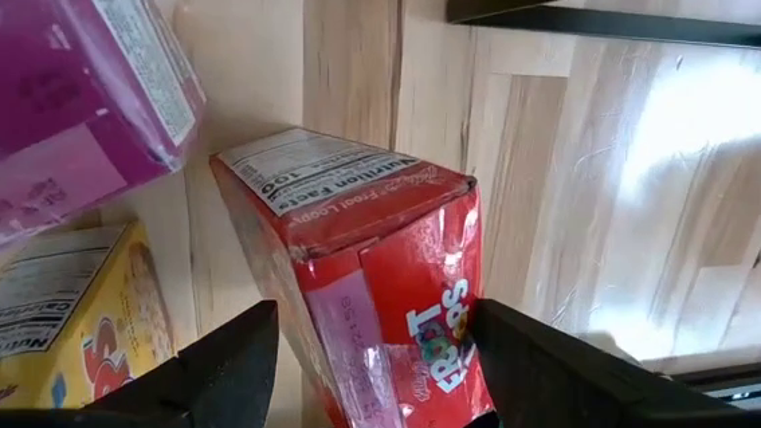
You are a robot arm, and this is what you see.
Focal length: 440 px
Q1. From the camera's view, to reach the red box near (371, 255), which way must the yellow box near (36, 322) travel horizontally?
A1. Right

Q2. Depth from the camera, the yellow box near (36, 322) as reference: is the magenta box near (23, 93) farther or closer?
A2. Closer

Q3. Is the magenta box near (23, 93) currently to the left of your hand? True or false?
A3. True

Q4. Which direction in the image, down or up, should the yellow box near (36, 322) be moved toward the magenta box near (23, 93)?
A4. Up

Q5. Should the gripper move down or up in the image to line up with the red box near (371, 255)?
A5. Up

